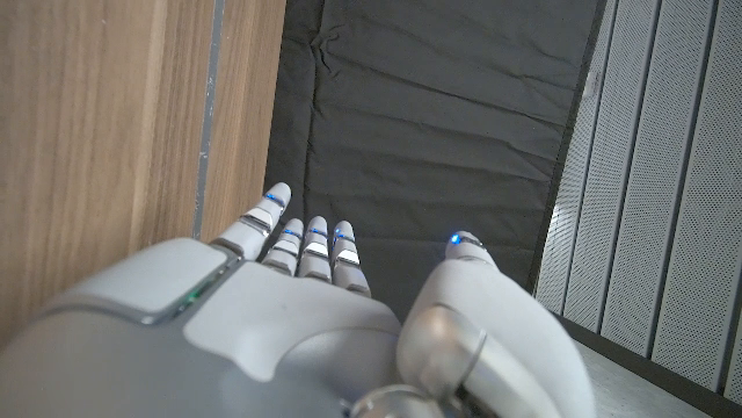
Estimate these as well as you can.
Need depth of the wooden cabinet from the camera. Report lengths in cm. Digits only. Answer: 15.0
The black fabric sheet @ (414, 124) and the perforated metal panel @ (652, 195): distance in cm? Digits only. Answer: 124.5
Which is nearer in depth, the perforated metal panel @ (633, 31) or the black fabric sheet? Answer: black fabric sheet
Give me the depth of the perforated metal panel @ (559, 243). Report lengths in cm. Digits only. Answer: 152.0
